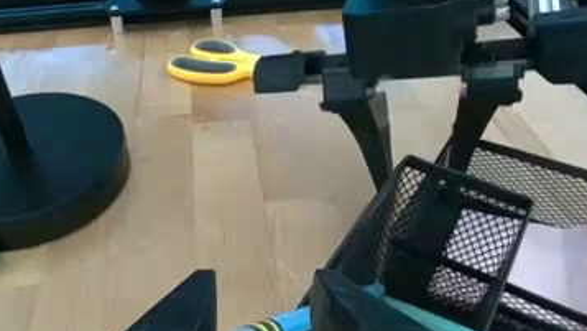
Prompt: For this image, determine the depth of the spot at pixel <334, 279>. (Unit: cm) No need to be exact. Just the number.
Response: 10

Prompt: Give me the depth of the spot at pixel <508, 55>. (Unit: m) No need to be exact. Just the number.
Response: 0.29

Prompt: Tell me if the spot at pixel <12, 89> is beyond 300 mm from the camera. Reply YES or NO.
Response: YES

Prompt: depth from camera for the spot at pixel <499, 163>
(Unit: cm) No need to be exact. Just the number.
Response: 33

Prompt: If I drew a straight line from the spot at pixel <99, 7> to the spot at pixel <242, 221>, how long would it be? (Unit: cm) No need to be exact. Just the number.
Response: 35

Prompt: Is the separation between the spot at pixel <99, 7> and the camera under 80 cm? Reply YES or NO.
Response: YES

